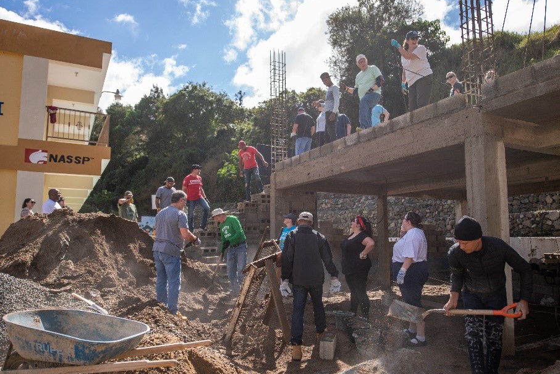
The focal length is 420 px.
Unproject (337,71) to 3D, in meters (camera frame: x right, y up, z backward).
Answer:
(3.47, 6.99, -25.96)

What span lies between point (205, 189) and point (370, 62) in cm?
1226

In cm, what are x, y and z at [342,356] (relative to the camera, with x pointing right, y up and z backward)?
(82, -222, -547)

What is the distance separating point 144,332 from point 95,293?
3.90 m

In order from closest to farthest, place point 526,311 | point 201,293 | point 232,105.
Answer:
1. point 526,311
2. point 201,293
3. point 232,105

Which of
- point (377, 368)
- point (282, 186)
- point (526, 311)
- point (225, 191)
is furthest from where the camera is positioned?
point (225, 191)

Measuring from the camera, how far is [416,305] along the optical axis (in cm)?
552

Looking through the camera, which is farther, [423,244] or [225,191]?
[225,191]

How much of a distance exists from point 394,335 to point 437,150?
2.87m

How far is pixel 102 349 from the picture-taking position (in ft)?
9.84

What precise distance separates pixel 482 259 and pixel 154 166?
26260 mm

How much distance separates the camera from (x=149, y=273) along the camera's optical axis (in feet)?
27.2

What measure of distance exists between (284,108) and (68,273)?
7100 mm

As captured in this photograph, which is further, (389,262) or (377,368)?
(389,262)

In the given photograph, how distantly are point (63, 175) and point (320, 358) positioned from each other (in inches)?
444

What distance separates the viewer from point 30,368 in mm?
3067

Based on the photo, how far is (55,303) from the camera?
16.8 feet

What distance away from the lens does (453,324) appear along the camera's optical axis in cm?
710

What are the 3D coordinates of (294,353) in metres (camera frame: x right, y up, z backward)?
(0.19, -2.13, -5.35)

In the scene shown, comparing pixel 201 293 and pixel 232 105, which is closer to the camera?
pixel 201 293

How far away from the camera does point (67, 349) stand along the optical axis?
116 inches

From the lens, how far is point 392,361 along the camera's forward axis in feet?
14.6

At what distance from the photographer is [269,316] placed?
6.29 m
